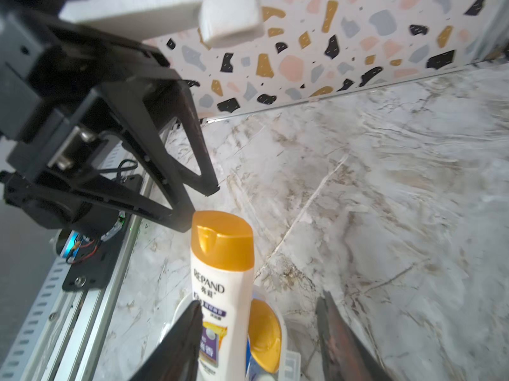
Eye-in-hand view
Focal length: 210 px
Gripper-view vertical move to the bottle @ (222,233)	up
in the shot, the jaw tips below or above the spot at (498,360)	above
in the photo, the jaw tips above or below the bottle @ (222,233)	below
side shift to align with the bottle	left 0.8in
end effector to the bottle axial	1.0in
